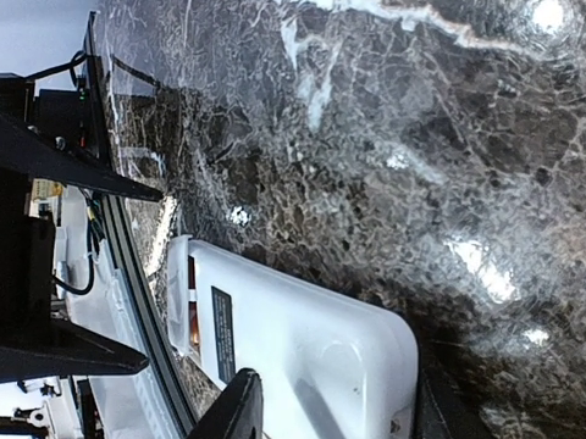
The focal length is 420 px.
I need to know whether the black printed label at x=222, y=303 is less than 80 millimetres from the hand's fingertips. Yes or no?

yes

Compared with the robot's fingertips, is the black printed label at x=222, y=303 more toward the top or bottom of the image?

top

